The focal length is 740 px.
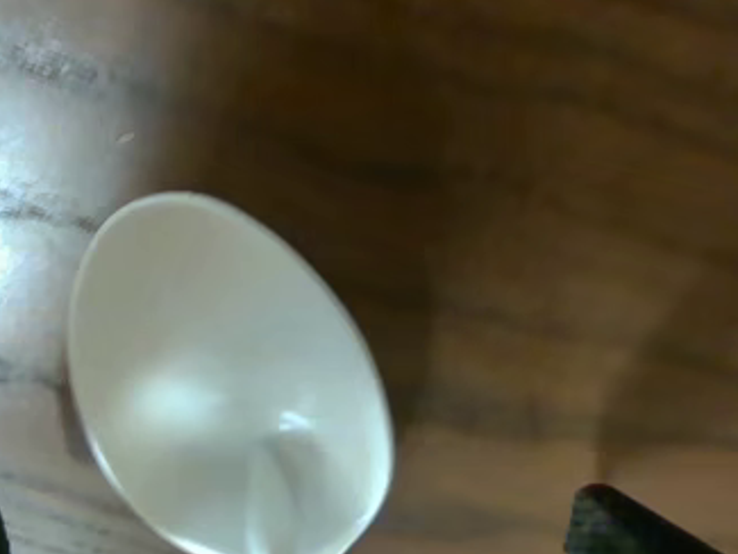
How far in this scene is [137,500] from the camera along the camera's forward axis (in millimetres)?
98

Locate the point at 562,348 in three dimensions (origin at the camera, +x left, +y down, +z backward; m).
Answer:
(-0.024, 0.009, -0.099)

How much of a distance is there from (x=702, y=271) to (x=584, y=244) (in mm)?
15

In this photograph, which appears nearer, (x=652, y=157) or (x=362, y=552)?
(x=652, y=157)

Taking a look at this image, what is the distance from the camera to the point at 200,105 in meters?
0.082

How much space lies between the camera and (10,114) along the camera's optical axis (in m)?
0.081

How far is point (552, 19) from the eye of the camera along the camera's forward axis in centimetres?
8.1

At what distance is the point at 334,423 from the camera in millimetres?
98

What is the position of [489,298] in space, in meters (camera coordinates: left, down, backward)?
(-0.015, 0.003, -0.095)

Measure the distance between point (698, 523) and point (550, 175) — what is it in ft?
0.198

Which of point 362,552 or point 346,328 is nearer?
point 346,328

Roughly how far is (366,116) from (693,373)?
55mm

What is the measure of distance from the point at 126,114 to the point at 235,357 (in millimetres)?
33

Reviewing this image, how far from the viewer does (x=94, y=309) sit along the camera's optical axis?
0.091m

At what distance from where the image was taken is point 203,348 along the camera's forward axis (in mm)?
92

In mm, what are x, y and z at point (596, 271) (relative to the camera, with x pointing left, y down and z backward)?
(-27, -1, -94)

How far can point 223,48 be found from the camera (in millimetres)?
79

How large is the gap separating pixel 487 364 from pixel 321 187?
3.3 centimetres

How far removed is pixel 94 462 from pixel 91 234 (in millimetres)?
37

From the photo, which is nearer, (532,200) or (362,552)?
(532,200)

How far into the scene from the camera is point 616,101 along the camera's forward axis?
0.085m
